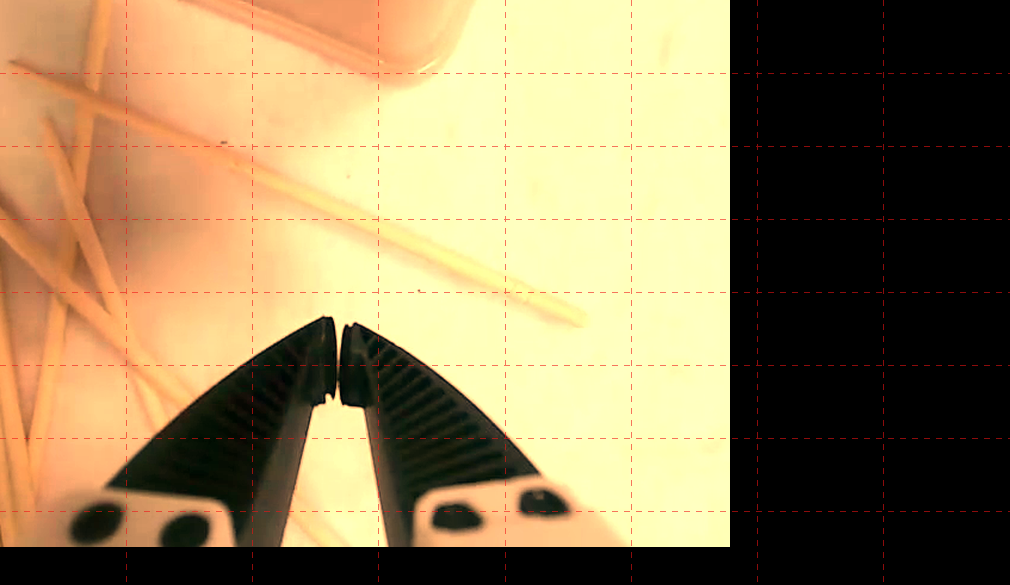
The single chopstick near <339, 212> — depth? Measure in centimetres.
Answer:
17.0 cm.
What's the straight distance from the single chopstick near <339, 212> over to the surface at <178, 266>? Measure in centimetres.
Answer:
5.5 cm.
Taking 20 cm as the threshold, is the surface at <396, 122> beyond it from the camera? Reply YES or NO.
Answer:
NO.
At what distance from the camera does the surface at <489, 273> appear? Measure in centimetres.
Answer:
16.8 cm.
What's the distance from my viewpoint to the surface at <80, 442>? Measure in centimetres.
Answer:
18.0 cm.
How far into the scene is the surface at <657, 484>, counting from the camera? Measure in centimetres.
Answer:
16.9 cm.
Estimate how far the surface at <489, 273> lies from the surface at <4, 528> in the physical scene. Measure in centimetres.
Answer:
18.2 cm.
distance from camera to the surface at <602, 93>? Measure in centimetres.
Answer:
16.3 cm.
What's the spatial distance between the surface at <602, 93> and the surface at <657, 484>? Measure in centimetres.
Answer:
12.3 cm.
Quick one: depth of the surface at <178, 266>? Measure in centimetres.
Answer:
17.4 cm.
